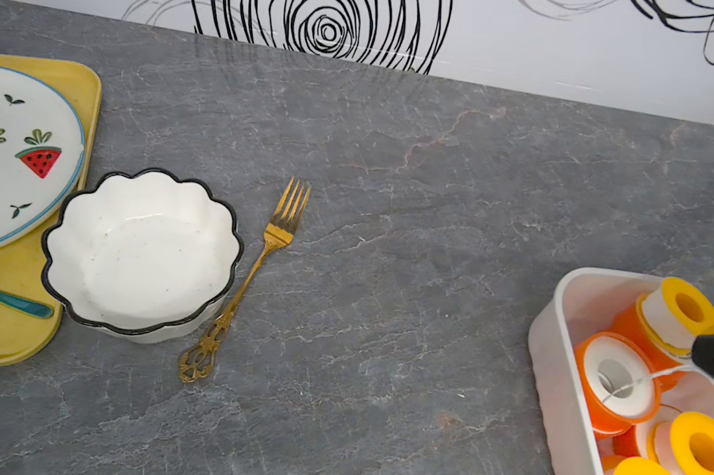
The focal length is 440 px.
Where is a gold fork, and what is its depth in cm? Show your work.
Position in the image: (280, 231)
Edge pixels: (185, 382), (308, 184)
Size in pixels = sqrt((308 - 185)**2 + (382 - 184)**2) = 233 px
Real size ~ 22.0 cm
Distance from the camera = focal length * real size / size in pixels = 440 * 22.0 / 233 = 41.5 cm
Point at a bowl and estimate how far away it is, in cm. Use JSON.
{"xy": [142, 245], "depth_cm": 36.7}
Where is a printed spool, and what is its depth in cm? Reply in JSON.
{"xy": [613, 367], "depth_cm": 35.8}
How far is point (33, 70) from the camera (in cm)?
43.6
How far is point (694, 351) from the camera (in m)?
0.236
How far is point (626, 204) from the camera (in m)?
0.531
